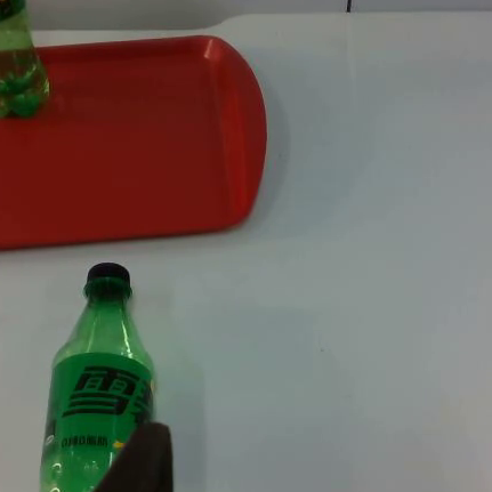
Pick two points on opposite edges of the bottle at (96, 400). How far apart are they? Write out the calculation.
True span: about 5.8 cm
Endpoints: (49, 395), (152, 408)
Apparent span = sqrt((152 - 49)^2 + (408 - 395)^2) = 104 px
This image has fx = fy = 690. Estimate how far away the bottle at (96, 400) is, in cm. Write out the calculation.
Distance from the camera = focal length * true span / apparent span = 690 * 5.8 / 104 = 38.5 cm
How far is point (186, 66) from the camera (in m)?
0.67
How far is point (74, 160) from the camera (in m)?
0.59
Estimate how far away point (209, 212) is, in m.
0.54
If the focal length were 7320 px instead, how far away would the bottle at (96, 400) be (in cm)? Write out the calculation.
Distance from the camera = focal length * true span / apparent span = 7320 * 5.8 / 104 = 408.2 cm
